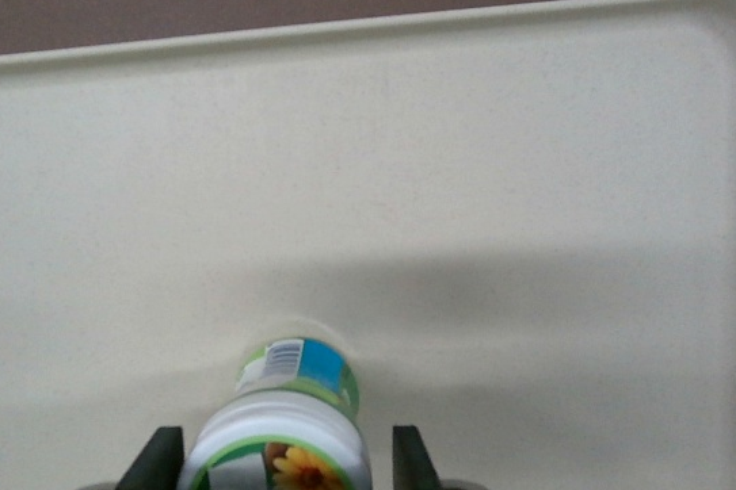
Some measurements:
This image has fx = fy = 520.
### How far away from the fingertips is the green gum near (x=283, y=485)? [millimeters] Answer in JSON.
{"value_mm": 18}

